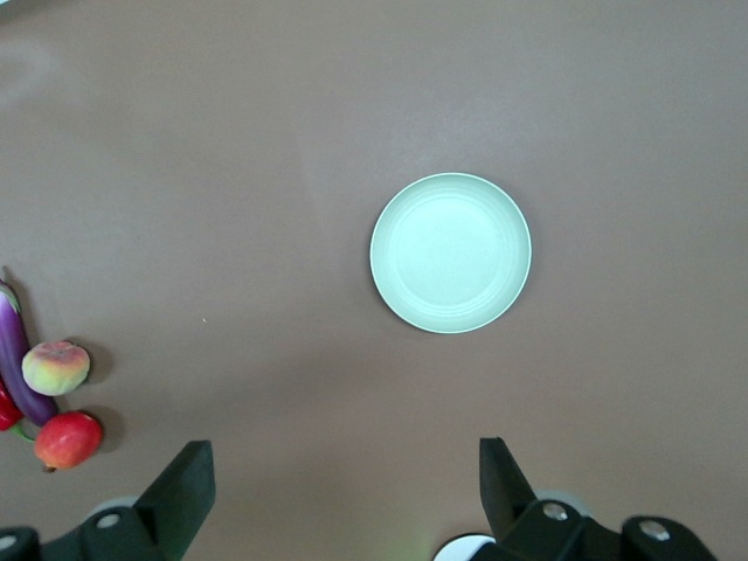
Q: If the peach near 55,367 swapped spots with whatever lies at the centre of the frame, would the centre item head right or left?
A: Left
Q: Would the plate near 450,254 overhang the gripper more than the peach does?
A: Yes
